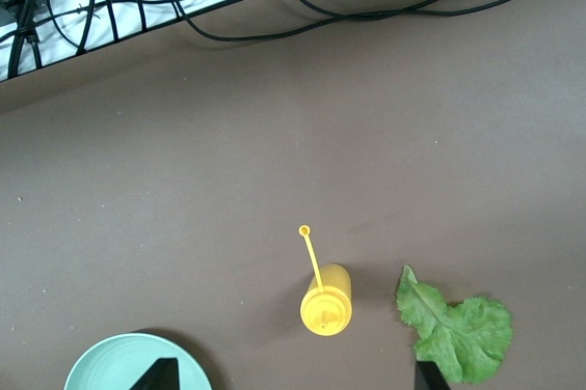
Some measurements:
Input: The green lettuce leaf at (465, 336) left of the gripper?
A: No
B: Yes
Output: A
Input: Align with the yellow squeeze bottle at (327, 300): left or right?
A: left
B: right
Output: B
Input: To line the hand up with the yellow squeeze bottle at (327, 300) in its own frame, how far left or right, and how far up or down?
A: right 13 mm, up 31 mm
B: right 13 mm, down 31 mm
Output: B
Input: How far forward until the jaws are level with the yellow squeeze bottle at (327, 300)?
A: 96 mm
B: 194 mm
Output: B
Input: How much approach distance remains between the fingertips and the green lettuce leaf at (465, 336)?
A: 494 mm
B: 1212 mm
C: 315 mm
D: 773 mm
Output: C
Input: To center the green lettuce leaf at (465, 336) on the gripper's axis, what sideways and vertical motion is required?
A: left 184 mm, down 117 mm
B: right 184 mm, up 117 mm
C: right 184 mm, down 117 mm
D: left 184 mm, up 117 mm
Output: C
